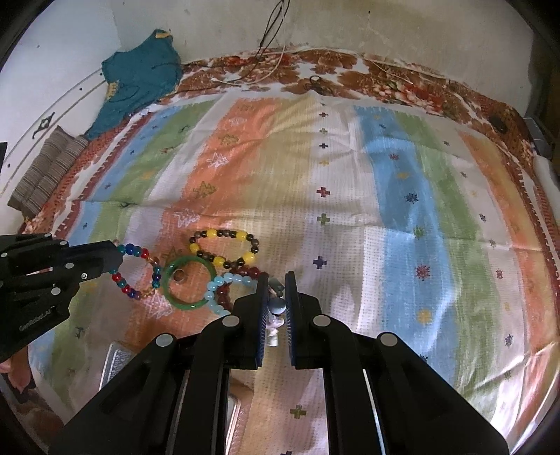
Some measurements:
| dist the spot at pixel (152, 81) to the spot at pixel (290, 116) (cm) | 64 |
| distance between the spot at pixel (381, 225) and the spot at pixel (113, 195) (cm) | 49 |
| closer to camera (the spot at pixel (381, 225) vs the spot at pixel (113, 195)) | spot at pixel (381, 225) |
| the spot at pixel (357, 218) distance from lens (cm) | 27 |
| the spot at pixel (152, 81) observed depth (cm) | 59 |
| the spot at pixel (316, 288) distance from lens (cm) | 23 |
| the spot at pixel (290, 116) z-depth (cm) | 43 |
